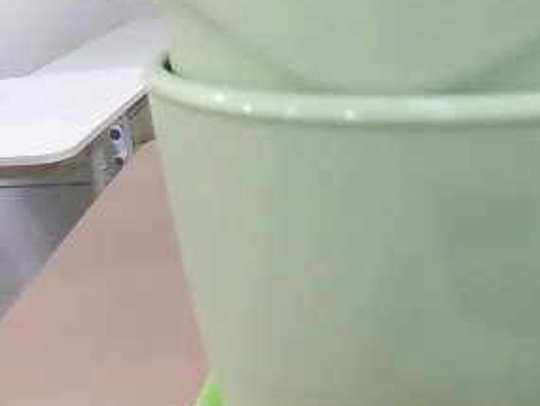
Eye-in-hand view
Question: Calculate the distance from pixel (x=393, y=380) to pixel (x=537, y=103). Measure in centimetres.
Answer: about 4 centimetres

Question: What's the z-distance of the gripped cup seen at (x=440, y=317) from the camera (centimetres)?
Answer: about 7 centimetres

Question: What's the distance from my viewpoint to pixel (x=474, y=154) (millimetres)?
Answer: about 64 millimetres

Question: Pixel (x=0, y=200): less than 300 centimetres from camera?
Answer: yes

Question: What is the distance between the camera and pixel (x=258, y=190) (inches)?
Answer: about 3 inches

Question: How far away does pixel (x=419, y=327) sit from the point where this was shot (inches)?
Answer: about 3 inches

